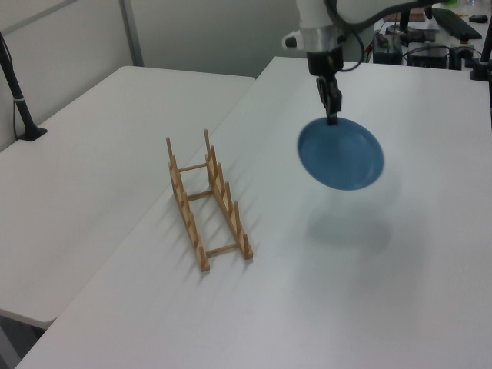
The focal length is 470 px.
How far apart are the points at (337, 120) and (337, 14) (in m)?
0.29
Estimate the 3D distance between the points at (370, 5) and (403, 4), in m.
0.06
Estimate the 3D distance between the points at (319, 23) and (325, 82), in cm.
12.9
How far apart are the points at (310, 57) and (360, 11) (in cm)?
19.1
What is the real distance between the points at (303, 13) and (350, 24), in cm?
14.0
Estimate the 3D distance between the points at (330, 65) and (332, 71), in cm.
1.2
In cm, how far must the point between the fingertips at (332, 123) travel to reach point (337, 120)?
1.7
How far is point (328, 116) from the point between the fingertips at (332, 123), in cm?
2.7
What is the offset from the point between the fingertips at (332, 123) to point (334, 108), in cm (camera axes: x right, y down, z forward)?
-0.5, -2.5, -5.5
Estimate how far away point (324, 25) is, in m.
0.93
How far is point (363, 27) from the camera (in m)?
0.84
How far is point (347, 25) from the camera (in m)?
0.84
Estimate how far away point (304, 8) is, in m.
0.93
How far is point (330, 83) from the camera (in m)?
1.00
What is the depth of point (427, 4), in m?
0.80
